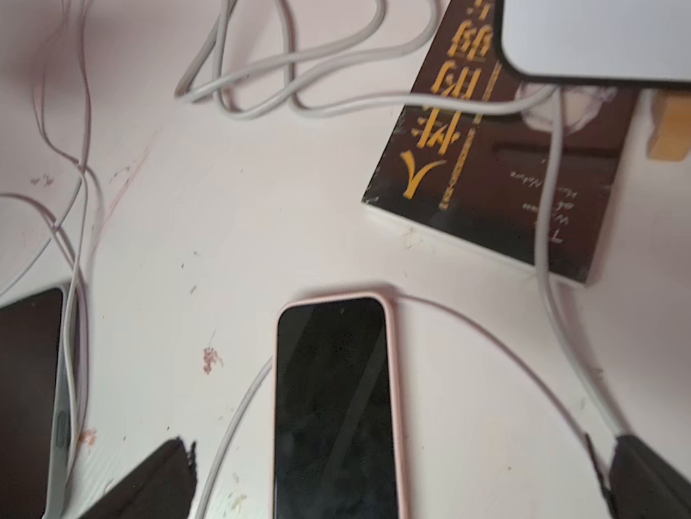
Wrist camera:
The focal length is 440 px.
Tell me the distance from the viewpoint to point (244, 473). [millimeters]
approximately 278 mm
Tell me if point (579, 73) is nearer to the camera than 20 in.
yes
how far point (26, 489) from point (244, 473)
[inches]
approximately 6 in
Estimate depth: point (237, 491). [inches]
approximately 11 in
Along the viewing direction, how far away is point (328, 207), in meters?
approximately 0.31 m
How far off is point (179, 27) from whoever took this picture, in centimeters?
approximately 42 cm
